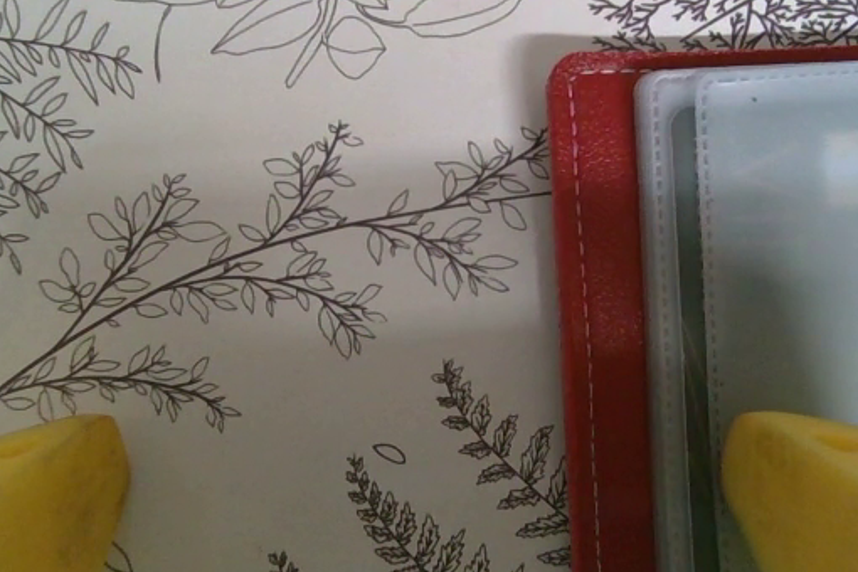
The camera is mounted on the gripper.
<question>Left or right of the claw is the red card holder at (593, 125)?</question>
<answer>The red card holder at (593, 125)? right.</answer>
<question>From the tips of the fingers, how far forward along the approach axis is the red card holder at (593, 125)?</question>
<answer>About 23 mm.</answer>
